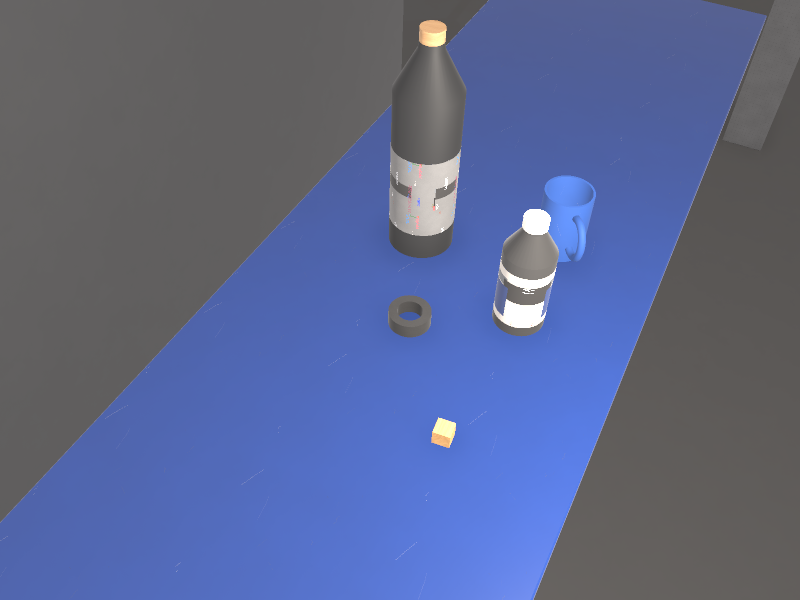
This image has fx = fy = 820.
The distance from the camera to the bottle at x=425, y=147 comes out to 0.971 meters.
The segment joining the point at x=693, y=128 and the bottle at x=425, y=147 has a length of 0.582 meters.
Seen from the camera, of the point at x=470, y=163 and the mug at x=569, y=218 the further one is the point at x=470, y=163.
Looking through the camera, the point at x=468, y=367 is about 0.972 meters away.
